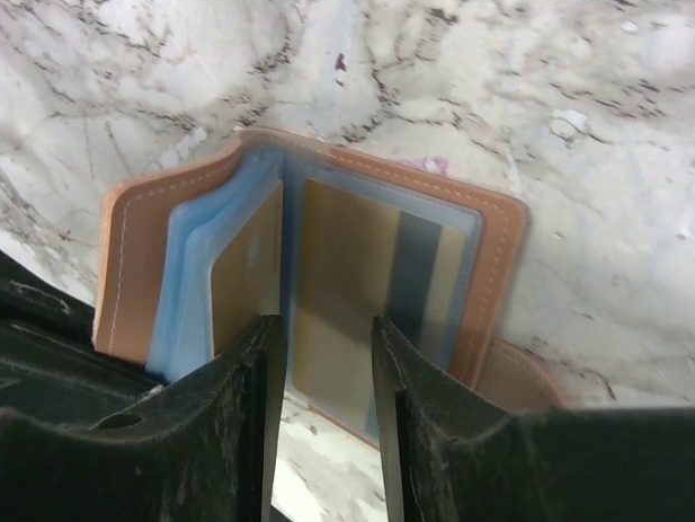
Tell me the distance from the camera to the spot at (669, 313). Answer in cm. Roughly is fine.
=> about 11 cm
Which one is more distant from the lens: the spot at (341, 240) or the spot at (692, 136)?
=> the spot at (341, 240)
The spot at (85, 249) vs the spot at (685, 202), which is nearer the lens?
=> the spot at (685, 202)
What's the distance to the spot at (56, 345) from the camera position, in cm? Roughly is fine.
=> about 11 cm
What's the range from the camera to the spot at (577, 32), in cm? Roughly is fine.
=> about 10 cm
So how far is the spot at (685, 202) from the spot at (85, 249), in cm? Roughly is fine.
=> about 26 cm
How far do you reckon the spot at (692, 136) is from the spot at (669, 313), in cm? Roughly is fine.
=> about 4 cm
